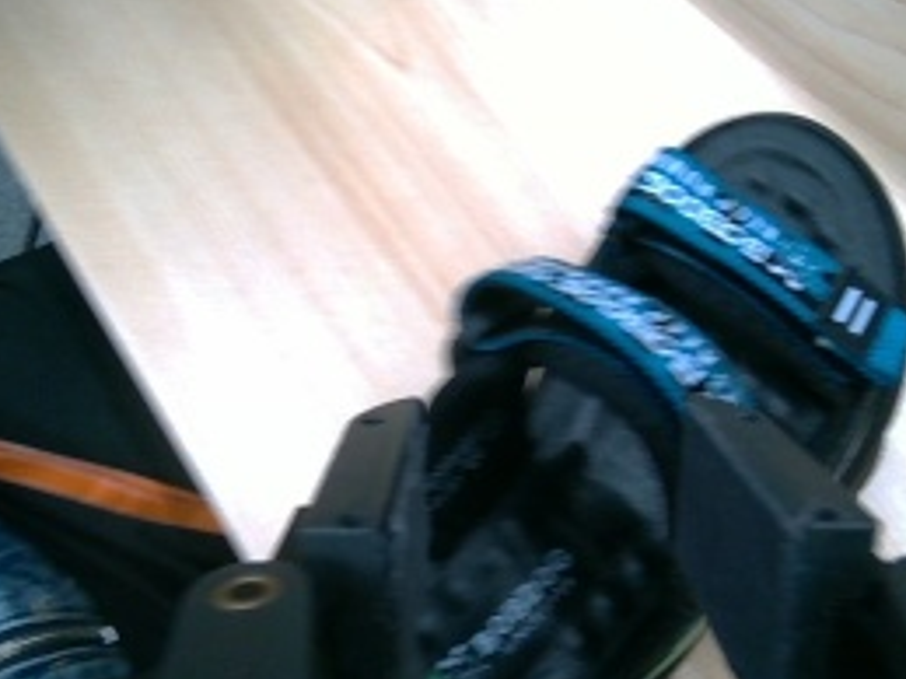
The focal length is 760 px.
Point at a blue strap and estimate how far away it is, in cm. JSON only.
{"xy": [683, 201], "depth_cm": 17.3}
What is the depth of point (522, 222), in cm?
22.7
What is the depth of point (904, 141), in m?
0.217
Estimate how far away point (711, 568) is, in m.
0.089
